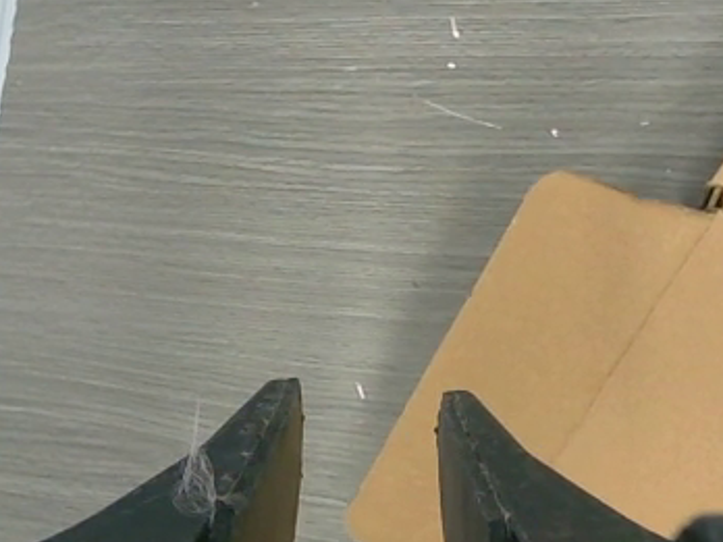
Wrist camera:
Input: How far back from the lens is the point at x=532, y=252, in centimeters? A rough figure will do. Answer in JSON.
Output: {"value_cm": 30}
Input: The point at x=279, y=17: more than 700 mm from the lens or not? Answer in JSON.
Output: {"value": false}
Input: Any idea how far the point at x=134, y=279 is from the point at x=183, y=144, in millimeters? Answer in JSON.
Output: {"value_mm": 70}
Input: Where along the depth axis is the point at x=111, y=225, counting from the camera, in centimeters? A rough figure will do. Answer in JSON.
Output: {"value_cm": 41}
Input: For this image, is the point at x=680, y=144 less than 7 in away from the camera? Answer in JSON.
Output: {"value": false}
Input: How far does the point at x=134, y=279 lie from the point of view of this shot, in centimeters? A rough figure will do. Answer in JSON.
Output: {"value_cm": 40}
